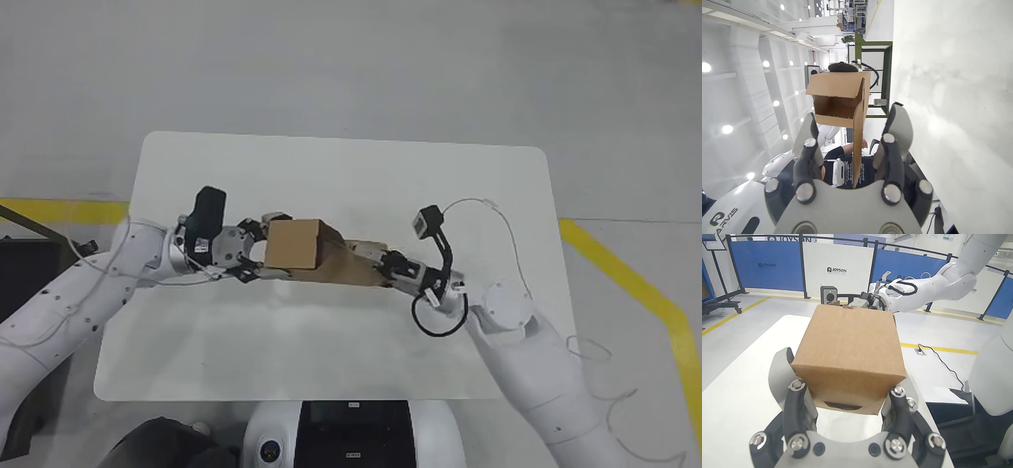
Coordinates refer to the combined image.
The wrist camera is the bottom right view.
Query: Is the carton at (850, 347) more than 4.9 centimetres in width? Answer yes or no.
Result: yes
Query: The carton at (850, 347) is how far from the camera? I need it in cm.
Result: That's 9 centimetres.
